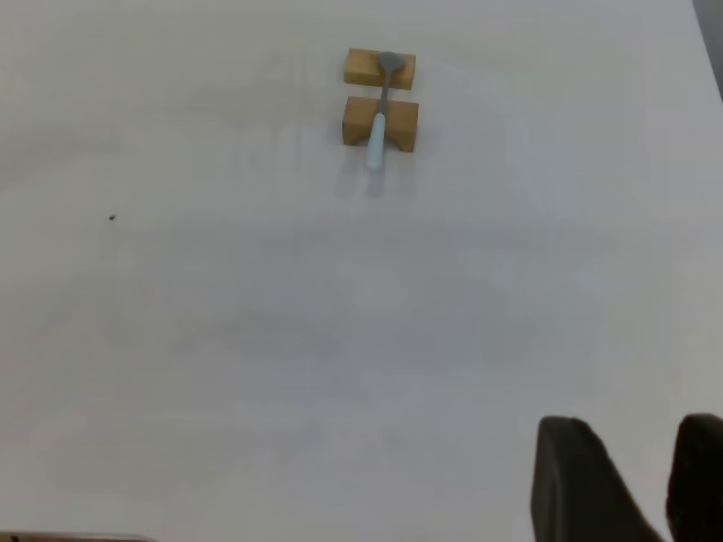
Looking at this photo, is pixel 162,81 or pixel 297,279 farther from where the picture was taken? Answer in JSON. -> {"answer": "pixel 162,81"}
